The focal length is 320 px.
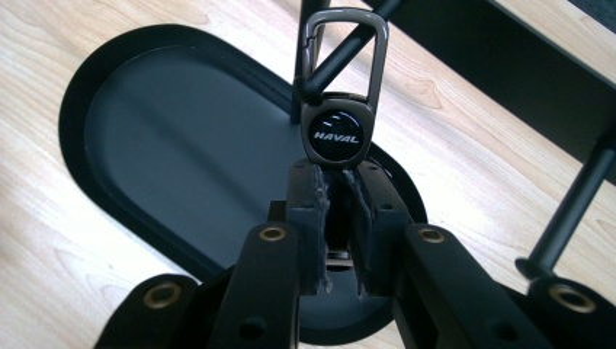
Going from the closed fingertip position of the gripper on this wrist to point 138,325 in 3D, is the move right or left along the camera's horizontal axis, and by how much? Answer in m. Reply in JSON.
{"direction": "left", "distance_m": 0.037}

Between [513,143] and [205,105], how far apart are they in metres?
0.276

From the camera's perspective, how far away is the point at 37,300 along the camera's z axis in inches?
9.21

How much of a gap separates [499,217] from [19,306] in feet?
1.277

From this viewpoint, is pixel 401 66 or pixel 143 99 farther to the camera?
pixel 401 66

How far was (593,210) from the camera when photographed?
0.286 metres

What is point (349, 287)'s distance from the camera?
0.252 m

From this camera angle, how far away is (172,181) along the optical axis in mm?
252

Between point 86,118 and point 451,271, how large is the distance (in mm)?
287

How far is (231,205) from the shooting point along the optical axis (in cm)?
25.3

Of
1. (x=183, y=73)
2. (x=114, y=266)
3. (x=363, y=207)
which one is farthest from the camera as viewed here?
(x=183, y=73)

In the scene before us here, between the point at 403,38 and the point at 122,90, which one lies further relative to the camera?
the point at 403,38

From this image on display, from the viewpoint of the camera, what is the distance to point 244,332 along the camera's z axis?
0.050m

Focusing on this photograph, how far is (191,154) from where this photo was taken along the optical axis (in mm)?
255

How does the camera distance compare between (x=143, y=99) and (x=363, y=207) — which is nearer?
(x=363, y=207)

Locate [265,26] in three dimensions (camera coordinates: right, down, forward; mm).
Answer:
(-37, -131, 277)

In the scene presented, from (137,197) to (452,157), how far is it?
26.7 cm

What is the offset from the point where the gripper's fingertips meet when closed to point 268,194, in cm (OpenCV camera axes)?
(-4.0, 0.7, 14.4)

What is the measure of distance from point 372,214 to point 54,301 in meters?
0.272

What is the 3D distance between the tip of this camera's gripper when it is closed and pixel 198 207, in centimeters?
16.9

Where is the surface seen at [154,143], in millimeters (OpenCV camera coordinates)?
(-123, -26, 254)

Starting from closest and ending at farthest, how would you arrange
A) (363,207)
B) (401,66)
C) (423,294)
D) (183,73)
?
(423,294), (363,207), (183,73), (401,66)

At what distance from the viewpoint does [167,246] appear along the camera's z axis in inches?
9.61

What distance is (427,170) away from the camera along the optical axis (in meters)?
0.276

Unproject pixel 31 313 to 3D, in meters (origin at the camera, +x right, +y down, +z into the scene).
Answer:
(-0.204, 0.102, 0.233)

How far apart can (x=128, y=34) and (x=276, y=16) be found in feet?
0.397

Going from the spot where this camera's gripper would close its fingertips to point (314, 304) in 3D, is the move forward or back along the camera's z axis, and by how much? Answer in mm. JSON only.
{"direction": "forward", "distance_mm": 136}
